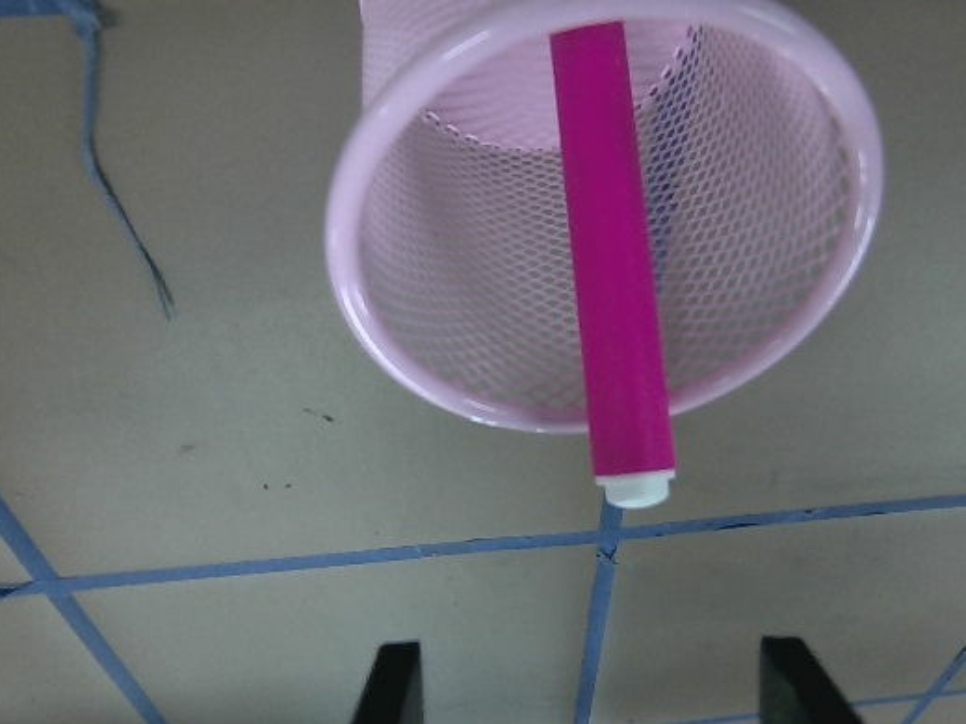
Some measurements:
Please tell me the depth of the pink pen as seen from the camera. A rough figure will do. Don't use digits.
Fourteen centimetres.

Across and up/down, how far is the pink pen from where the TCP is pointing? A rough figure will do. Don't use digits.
Right by zero centimetres, then up by eight centimetres.

